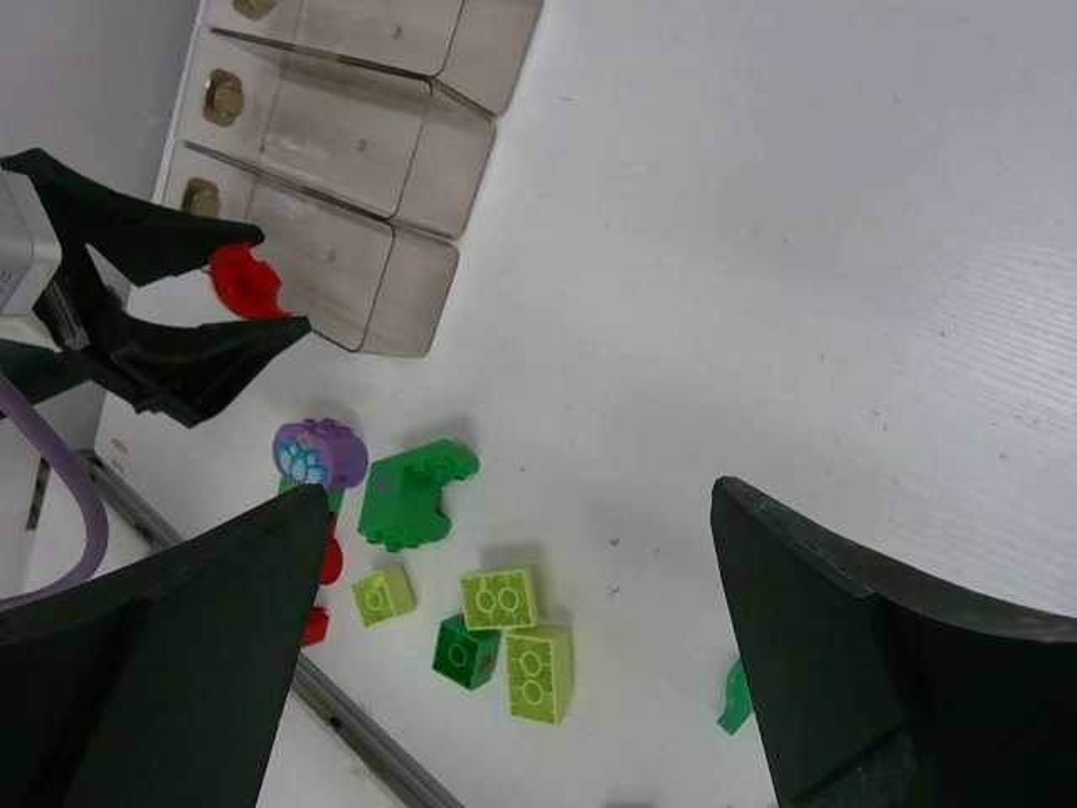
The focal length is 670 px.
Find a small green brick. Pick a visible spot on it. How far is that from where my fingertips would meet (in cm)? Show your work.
Where the fingertips would meet: at (518, 495), depth ≈ 14.9 cm
Small green brick: at (498, 598), depth ≈ 37.6 cm
Forward = object depth - fingertip depth = 37.6 - 14.9 = 22.7 cm
Right of the fingertips ≈ -1.9 cm
Down from the fingertips ≈ 8.8 cm
Distance = √(forward² + right² + down²) = √(22.7² + (-1.9)² + 8.8²) = 24.4 cm
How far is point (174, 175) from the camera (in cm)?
47.5
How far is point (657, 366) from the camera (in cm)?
35.0
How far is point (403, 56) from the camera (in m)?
0.441
